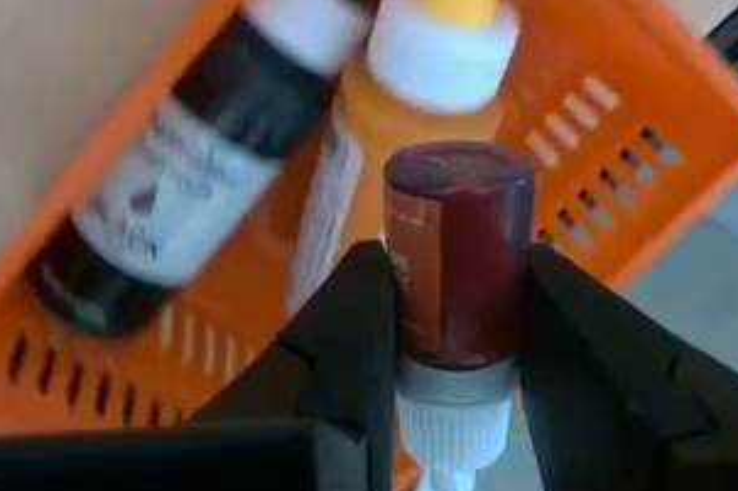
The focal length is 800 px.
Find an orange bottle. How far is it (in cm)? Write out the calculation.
Position in the image: (418, 89)
Edge pixels: (340, 78), (496, 124)
Size in pixels = √((496 − 340)² + (124 − 78)²) = 163 px
Physical size ≈ 3.3 cm
Distance from the camera = focal length × physical size / size in pixels = 800 × 3.3 / 163 = 16.2 cm
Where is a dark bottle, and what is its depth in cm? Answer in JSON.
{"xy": [136, 244], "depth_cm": 17.7}
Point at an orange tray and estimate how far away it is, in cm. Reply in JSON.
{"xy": [636, 121], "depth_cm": 18.8}
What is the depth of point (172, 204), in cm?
17.2
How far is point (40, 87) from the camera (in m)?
0.193
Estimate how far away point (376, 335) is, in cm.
7.8
